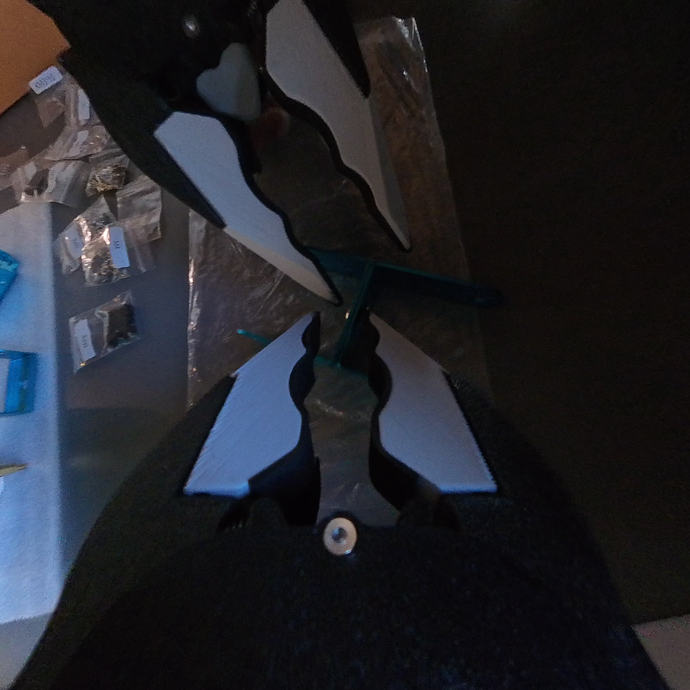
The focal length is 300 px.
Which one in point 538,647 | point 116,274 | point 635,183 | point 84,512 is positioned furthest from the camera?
point 116,274

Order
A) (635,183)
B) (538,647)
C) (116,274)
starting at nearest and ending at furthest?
1. (538,647)
2. (635,183)
3. (116,274)

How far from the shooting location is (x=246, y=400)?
0.085 m

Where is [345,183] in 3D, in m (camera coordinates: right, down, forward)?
(0.000, -0.103, 0.189)

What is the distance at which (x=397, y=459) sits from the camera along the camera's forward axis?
69mm

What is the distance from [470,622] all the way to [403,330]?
0.430 feet

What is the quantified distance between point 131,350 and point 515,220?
254 millimetres

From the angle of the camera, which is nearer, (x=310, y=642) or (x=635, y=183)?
(x=310, y=642)

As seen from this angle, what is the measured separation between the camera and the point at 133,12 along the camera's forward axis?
3.87 inches

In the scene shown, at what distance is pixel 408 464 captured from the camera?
0.068 meters

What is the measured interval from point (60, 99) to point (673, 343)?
49.2 cm

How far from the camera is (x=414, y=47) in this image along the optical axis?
19.5cm

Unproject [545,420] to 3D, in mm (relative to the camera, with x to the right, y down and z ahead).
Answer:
(94, 35, 140)

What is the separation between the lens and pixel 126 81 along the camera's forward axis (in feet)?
0.352

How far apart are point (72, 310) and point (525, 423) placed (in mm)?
310

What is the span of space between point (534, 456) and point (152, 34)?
175 millimetres

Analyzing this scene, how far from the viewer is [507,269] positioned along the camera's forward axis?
0.514 ft

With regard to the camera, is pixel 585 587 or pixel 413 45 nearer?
pixel 585 587

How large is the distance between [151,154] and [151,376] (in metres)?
0.136

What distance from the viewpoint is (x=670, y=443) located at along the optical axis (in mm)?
128

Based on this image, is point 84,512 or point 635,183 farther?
point 84,512

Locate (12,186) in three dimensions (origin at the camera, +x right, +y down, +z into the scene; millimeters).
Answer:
(-302, -145, 269)

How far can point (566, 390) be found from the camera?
141 millimetres
